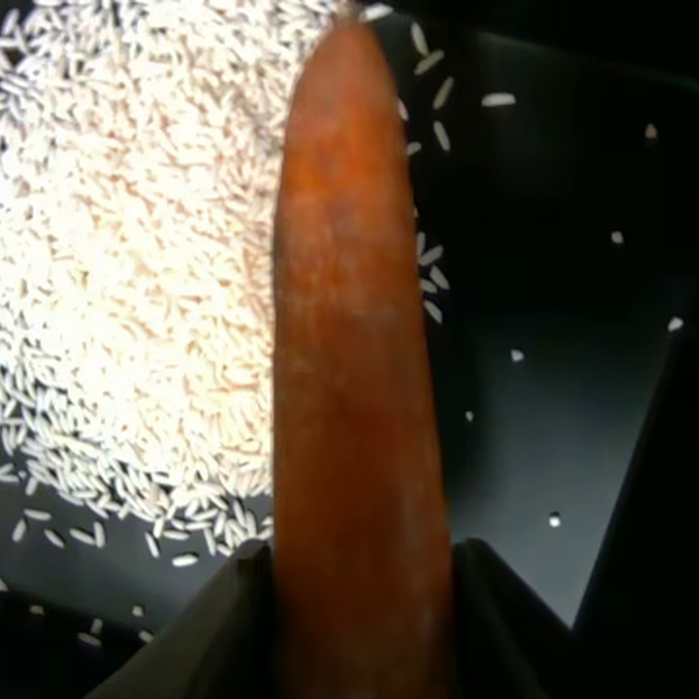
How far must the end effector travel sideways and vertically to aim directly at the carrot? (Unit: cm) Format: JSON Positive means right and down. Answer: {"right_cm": 0.2, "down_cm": -1.6}
